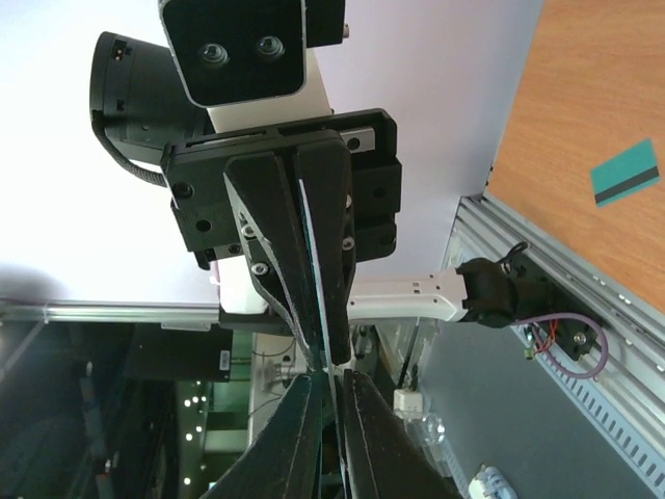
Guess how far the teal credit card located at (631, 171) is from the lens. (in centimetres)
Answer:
That's 47.4 cm.
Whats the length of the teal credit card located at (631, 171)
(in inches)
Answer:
About 3.1 in.
